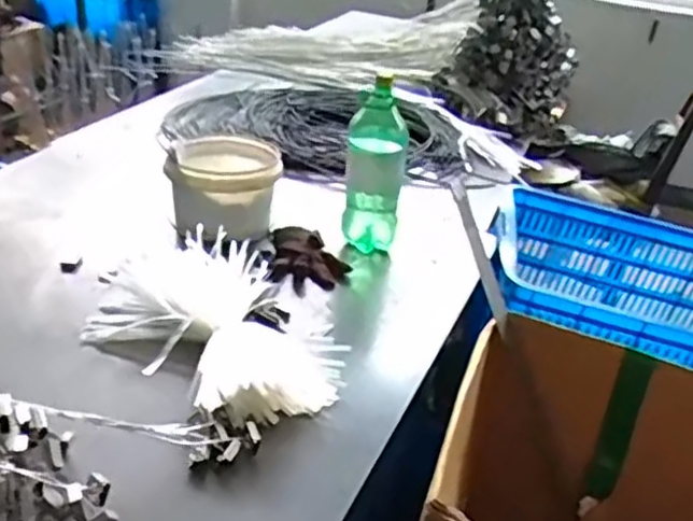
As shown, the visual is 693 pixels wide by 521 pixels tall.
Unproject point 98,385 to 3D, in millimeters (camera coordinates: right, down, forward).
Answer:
(-340, 172, 986)

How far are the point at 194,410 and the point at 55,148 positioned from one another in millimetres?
1107

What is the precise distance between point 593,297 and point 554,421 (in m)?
0.734

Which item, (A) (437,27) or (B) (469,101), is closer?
(B) (469,101)

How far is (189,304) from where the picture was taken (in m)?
1.080

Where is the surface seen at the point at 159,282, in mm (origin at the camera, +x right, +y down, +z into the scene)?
(-283, 33, 1088)

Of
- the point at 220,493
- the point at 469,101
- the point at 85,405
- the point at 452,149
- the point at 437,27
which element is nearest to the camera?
the point at 220,493

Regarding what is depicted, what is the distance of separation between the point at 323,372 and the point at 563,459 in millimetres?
530

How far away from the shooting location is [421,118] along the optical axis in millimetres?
2026

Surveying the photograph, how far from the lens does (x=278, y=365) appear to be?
942 millimetres

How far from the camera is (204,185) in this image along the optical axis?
1.335 metres

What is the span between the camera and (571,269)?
1.854 m

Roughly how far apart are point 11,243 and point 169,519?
2.753ft

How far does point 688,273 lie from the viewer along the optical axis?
1.730 m

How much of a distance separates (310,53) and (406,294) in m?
1.626

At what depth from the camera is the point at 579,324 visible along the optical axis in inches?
50.13

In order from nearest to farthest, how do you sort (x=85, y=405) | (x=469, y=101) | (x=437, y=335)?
(x=85, y=405) → (x=437, y=335) → (x=469, y=101)

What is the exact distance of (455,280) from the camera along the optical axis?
120.4cm

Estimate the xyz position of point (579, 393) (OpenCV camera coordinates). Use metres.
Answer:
(0.389, 0.222, 1.202)

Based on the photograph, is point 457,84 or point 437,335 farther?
point 457,84

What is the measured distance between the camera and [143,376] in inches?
38.58

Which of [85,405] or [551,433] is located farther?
[551,433]

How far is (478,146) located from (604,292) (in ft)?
1.692
